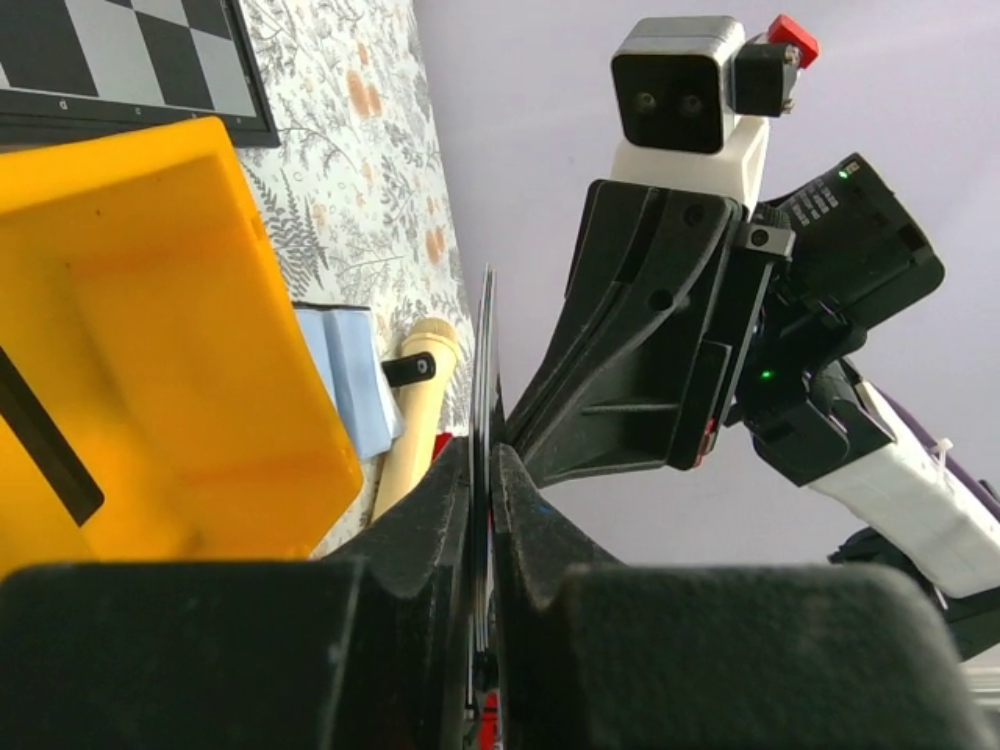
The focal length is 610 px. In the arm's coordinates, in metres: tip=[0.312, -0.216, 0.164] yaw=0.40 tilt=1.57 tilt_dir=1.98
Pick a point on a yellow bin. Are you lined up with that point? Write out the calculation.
Yellow bin: at (150, 328)
Where the gripper would land, going straight down: (10, 526)
Error right in the picture ≈ -0.008 m (as if seen from straight overhead; perspective puts the point's pixel right of the landing spot)
Error up in the picture ≈ 0.068 m
Picture right, in the arm's axes = (cos(yaw), sin(yaw)) = (cos(0.40), sin(0.40)) = (0.921, 0.389)
Picture up, in the arm's axes = (-sin(yaw), cos(yaw)) = (-0.389, 0.921)
Move = error right × picture right + error up × picture up = -0.008 × (0.921, 0.389) + 0.068 × (-0.389, 0.921) = (-0.034, 0.060) m
New position = tip + move = (0.312, -0.216) + (-0.034, 0.060) = (0.278, -0.156) m
Length of the move = √((-0.034)² + 0.060²) = 0.069 m
Lined up (within 0.02 m)? 0.069 ≥ 0.02, so no
